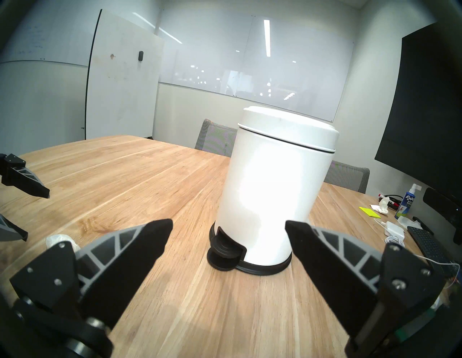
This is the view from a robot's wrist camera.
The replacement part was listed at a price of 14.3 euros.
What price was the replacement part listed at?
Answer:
14.3 euros
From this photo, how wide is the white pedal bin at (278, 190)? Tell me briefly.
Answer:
Somewhere near 0.150 m.
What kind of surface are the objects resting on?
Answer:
They are resting on a table with a light wood-grain top.
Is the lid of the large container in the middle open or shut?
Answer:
Shut
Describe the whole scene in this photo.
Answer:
A white pedal bin with a black base stands on a wooden table, between the dark jaws of a gripper. Chairs, pale walls and whiteboard-like panels are behind it, and a large dark screen is on the right. Some small items, including a bottle and something bright yellow, lie near the screen.
